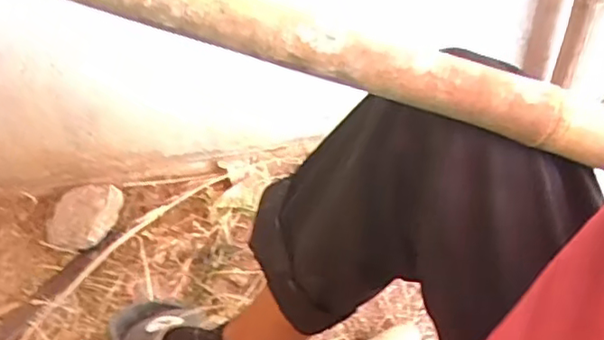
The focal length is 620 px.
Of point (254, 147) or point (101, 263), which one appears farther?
point (254, 147)

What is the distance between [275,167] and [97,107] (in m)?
0.276

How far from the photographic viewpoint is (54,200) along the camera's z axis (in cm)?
95.9

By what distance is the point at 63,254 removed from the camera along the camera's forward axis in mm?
888

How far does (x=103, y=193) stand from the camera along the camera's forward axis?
3.064 ft

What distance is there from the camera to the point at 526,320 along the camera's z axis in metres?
0.286

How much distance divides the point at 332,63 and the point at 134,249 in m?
0.611

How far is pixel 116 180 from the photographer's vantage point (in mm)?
979

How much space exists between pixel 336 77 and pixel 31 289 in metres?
0.656

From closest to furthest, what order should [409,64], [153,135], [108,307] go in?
[409,64] < [108,307] < [153,135]

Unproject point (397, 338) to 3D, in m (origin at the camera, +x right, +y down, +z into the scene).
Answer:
(0.124, 0.219, 0.790)

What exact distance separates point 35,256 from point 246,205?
0.300 meters

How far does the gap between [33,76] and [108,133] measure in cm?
13.7

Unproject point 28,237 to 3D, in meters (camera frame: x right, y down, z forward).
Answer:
(-0.390, 0.098, 0.918)

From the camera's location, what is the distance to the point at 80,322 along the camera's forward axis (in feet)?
2.720

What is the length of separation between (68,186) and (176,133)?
179 millimetres

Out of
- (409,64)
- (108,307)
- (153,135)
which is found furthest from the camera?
(153,135)

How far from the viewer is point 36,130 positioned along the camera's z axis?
0.877m

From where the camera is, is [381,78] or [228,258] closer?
[381,78]

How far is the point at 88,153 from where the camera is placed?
0.920 m

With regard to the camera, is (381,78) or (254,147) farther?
(254,147)

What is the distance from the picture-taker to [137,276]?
0.872 m

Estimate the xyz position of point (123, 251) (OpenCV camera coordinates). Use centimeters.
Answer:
(-25.3, 11.6, 90.2)
